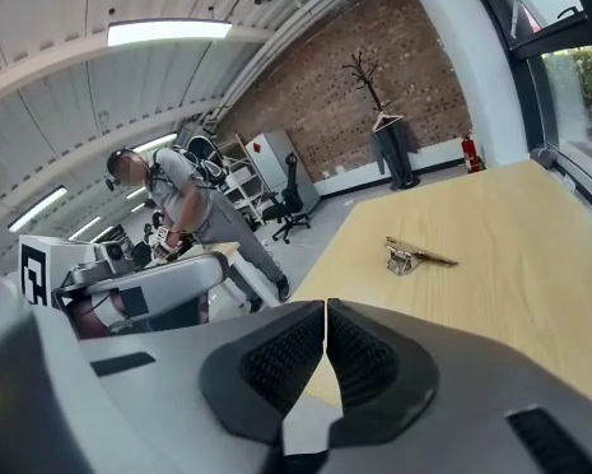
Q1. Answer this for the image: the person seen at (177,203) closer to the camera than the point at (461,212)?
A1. no

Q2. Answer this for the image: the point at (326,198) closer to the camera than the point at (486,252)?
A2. no

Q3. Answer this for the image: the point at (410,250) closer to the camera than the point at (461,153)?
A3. yes

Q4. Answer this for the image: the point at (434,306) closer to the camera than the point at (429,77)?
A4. yes

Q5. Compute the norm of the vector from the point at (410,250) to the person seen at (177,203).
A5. 136.6 cm

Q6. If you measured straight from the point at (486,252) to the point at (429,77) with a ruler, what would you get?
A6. 253.9 cm

